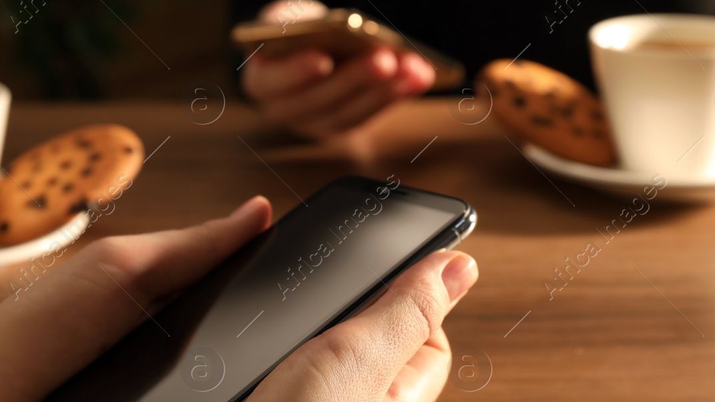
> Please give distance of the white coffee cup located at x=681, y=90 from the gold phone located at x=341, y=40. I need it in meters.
about 0.17 m
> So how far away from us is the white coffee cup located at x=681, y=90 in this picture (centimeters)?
about 57 cm
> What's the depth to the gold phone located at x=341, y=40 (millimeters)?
about 644 mm
